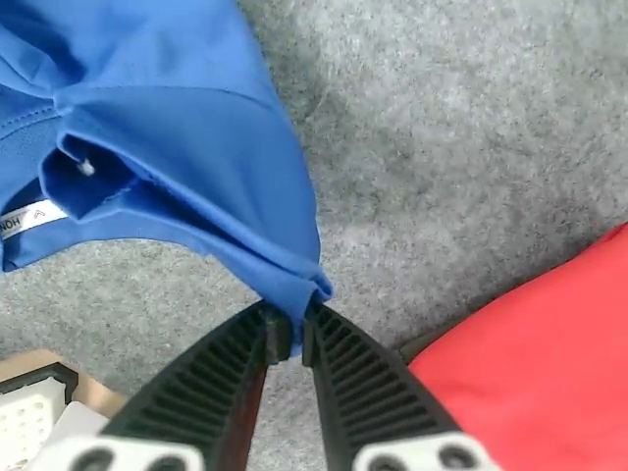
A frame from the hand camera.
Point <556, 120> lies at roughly 0.222 metres from the camera.
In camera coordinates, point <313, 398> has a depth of 0.268 metres.
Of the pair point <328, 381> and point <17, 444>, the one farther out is point <17, 444>.
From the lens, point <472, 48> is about 0.208 metres away.
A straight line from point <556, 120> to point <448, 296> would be 0.107 metres long.
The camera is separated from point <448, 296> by 0.252 metres.
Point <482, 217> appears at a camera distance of 0.236 metres.
